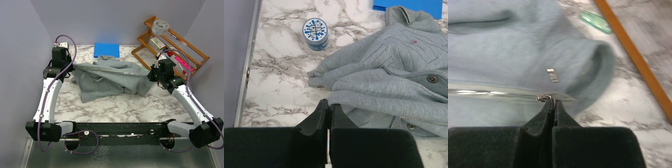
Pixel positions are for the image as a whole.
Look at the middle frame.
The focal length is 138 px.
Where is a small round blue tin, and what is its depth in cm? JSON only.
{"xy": [315, 34], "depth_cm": 34.2}
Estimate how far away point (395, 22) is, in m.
0.397
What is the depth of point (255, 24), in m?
0.412
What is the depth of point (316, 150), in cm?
5.7
